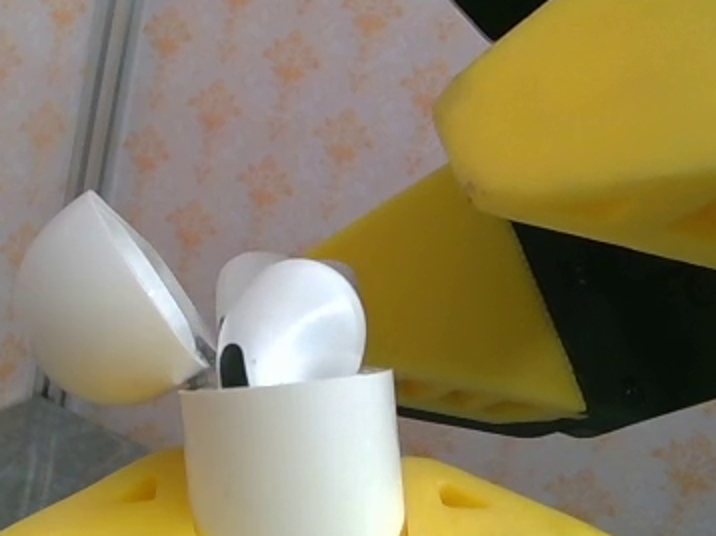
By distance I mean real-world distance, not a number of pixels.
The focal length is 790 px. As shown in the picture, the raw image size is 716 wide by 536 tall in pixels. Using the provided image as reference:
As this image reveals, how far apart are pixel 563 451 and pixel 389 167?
0.936 feet

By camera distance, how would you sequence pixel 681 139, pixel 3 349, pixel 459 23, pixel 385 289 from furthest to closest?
1. pixel 3 349
2. pixel 459 23
3. pixel 385 289
4. pixel 681 139

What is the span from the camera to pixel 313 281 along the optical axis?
0.292 ft

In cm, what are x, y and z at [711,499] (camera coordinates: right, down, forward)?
(27.7, 18.1, 65.5)

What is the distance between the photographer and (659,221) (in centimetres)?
8.5

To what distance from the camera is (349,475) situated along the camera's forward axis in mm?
78

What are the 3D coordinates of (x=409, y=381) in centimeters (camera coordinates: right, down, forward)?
(0.9, 2.0, 14.1)

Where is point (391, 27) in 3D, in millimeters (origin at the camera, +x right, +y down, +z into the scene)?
(29, -216, 696)

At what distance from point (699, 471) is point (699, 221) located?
63.7 cm

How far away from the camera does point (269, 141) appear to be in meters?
0.751

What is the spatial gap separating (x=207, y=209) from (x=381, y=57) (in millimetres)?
232

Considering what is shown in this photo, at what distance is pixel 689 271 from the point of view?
0.154 m

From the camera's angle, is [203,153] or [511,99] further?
[203,153]

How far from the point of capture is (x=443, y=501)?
0.090 meters

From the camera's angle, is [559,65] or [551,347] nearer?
[559,65]

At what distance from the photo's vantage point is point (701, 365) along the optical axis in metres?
0.156

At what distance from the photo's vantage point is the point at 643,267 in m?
0.163

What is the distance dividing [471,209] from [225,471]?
3.65 inches

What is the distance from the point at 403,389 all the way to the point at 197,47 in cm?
68.7

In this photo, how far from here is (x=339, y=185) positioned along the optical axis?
73.2 cm

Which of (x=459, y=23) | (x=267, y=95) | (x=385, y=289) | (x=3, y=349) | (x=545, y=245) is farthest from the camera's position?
(x=3, y=349)

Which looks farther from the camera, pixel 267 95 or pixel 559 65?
pixel 267 95
